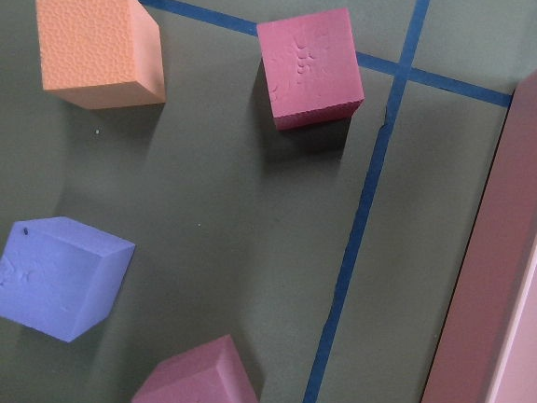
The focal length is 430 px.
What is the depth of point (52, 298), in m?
0.274
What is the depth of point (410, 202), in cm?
33.5
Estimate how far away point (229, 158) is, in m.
0.334
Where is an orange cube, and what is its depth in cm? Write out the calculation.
Location: (100, 47)
Endpoints: (41, 55), (159, 44)
Size in the image = sqrt((159 - 41)^2 + (55 - 44)^2) = 119 px
Real size: about 8.1 cm
Distance from the camera = focal length * real size / size in the image = 430 * 8.1 / 119 = 29.3 cm
